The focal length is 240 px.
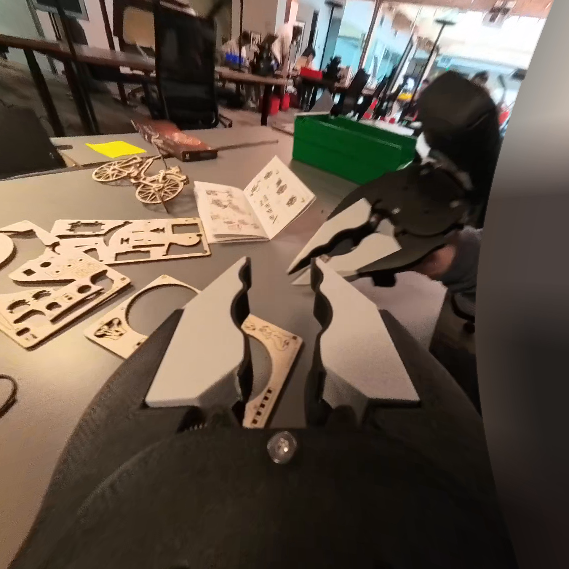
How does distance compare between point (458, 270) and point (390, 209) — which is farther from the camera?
point (458, 270)

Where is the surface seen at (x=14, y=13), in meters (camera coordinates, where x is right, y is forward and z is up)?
(-4.355, 3.845, 4.369)

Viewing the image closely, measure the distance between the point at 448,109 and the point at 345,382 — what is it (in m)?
0.15

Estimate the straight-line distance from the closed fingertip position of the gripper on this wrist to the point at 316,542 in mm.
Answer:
127

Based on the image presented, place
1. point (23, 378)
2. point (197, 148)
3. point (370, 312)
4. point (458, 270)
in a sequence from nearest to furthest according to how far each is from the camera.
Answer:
1. point (370, 312)
2. point (23, 378)
3. point (458, 270)
4. point (197, 148)

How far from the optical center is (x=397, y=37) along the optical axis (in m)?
4.83

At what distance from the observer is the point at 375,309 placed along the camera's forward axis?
9.4cm

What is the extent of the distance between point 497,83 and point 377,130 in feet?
16.88

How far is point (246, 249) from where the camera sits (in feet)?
1.07

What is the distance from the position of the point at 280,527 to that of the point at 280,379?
0.16 m

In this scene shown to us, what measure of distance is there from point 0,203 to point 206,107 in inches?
88.15

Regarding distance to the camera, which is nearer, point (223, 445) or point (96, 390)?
point (223, 445)

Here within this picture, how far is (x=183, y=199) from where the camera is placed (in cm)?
39.4

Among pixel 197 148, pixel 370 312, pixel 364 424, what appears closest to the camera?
pixel 364 424

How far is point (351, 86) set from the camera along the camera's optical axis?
3925mm

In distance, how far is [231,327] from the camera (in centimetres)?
8.5

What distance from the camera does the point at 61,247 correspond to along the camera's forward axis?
0.857ft

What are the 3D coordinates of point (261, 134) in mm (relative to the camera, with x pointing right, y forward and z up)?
(-78, 809, 507)

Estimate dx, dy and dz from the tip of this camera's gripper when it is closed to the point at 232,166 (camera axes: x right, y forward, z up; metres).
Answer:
(-0.119, 0.389, 0.251)

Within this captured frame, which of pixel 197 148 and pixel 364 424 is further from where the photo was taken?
pixel 197 148

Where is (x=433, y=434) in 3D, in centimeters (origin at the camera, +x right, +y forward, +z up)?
(3.5, 5.6, -3.5)

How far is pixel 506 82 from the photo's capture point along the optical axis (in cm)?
339.1

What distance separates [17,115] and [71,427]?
0.56 meters

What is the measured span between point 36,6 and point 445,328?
2445 millimetres

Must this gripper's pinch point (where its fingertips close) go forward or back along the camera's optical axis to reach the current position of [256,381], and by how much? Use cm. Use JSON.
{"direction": "forward", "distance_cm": 4.4}

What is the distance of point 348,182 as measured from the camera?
0.60 meters

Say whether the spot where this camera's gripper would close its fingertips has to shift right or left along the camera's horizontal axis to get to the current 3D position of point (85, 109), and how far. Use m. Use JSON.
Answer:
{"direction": "left", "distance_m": 1.588}
